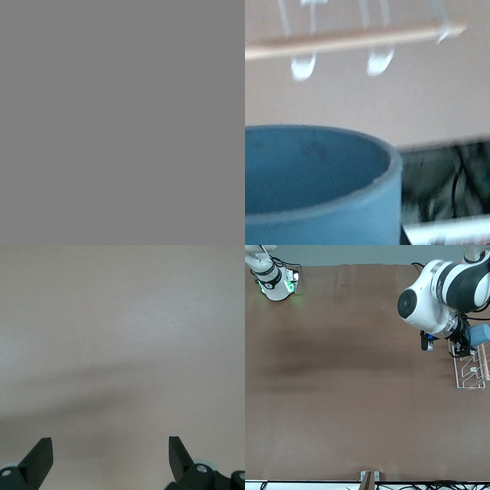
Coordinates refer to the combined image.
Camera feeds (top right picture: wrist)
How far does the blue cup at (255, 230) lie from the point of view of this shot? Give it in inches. Roughly 3.5 inches.
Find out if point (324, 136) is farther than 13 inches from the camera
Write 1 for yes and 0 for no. 0
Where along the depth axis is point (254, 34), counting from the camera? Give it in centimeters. Estimated at 58.5 centimeters.
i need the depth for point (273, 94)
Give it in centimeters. That's 73.1 centimeters.
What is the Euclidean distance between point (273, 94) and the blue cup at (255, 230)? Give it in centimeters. Around 66.1 centimeters, point to point.
